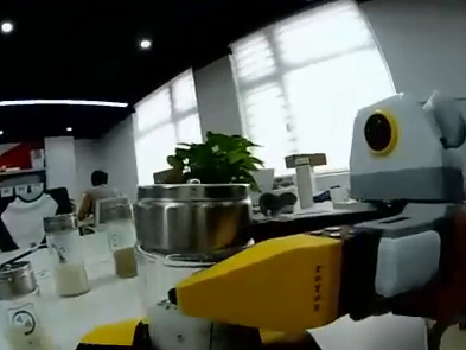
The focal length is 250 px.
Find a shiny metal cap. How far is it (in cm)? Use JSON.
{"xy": [195, 218], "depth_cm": 7.5}
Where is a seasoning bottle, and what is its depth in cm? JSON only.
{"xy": [63, 236], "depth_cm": 31.0}
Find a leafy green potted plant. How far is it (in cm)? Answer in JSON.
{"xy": [223, 159], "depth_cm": 90.7}
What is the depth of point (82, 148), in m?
4.884
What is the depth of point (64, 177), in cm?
451.7
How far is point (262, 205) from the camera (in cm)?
90.1
